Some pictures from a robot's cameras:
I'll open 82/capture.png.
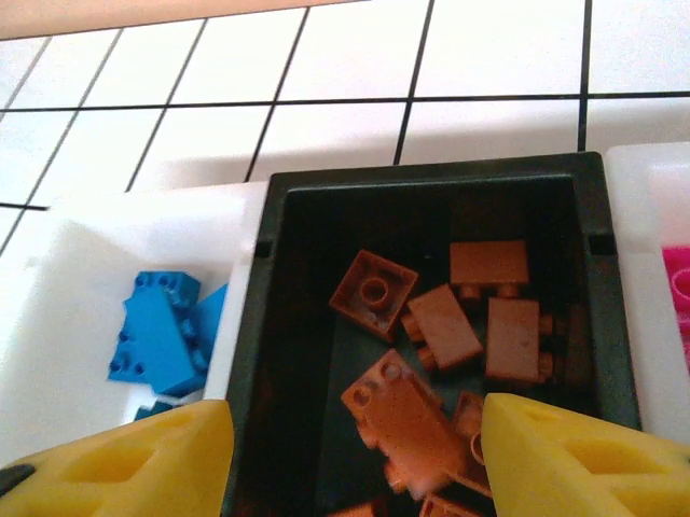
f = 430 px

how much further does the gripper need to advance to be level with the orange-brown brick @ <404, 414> Depth-wise, along the approach, the orange-brown brick @ <404, 414> lies in front of the fingers by 2.2 in.
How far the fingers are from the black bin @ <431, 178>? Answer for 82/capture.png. Distance from the claw tips to the black bin @ <431, 178> is estimated at 3.6 in.
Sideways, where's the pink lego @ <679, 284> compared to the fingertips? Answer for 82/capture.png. For the fingers to line up with the pink lego @ <679, 284>, the hand should shift 5.1 in to the right.
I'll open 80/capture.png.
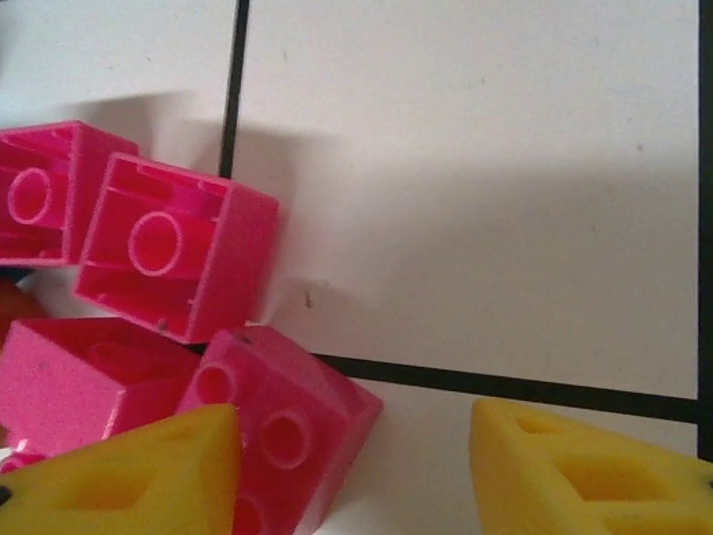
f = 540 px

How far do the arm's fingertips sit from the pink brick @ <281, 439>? The pink brick @ <281, 439> is located 0.5 in from the end effector's fingertips.
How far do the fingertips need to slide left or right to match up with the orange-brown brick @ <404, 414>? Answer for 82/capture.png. The horizontal offset in the image from the tool tip to the orange-brown brick @ <404, 414> is 0.8 in to the right.
